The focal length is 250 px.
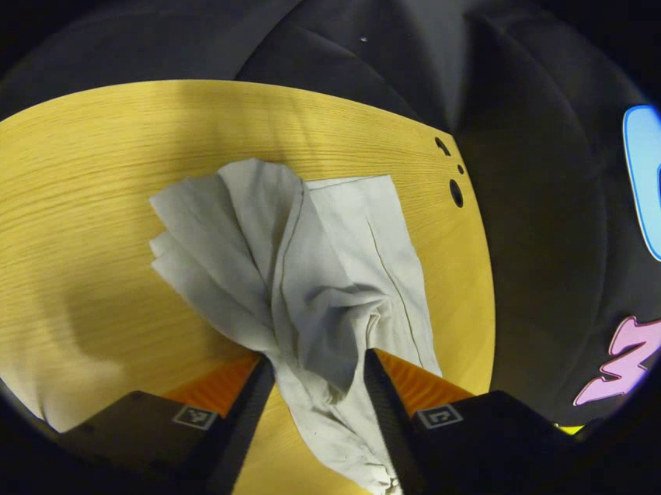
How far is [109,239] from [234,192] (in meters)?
0.08

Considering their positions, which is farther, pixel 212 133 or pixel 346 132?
pixel 346 132

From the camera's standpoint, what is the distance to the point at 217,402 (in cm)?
7.0

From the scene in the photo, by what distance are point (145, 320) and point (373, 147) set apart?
0.25 m

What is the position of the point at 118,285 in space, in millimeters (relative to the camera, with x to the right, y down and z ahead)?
(-104, 23, 89)

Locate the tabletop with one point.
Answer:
[69,215]

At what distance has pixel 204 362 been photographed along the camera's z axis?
0.11m

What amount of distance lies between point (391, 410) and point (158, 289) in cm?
12.4

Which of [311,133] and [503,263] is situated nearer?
[311,133]

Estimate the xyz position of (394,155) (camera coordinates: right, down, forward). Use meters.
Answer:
(0.075, -0.118, 0.259)

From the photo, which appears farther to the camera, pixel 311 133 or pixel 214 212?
pixel 311 133

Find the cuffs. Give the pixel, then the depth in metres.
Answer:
[255, 192], 0.138 metres

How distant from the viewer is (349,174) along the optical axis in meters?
0.20

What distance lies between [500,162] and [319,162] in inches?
16.56

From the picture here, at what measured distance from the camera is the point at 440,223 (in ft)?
1.01

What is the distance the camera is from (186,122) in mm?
117

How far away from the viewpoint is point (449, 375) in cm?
30.4

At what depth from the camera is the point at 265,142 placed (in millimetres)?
153

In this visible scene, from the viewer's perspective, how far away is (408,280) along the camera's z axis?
23.2 cm
